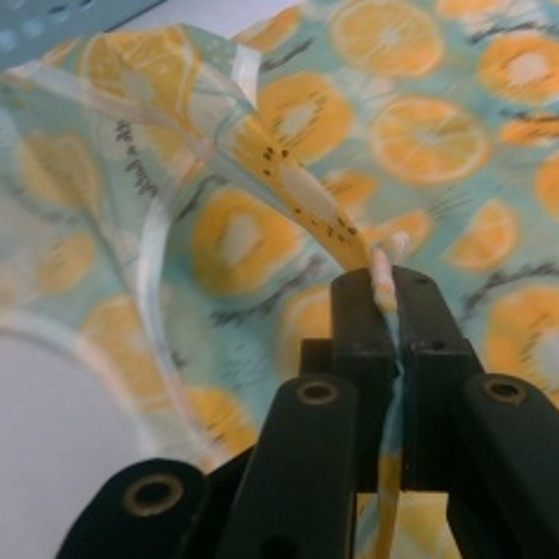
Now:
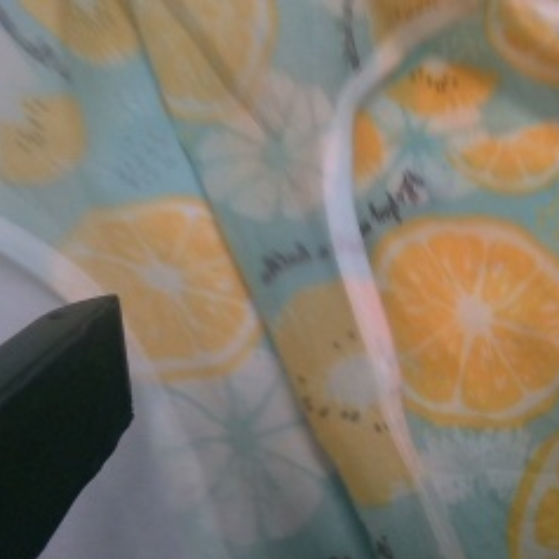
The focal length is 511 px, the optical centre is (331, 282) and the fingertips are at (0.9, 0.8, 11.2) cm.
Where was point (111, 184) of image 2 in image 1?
[111, 281]
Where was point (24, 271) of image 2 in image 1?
[55, 349]
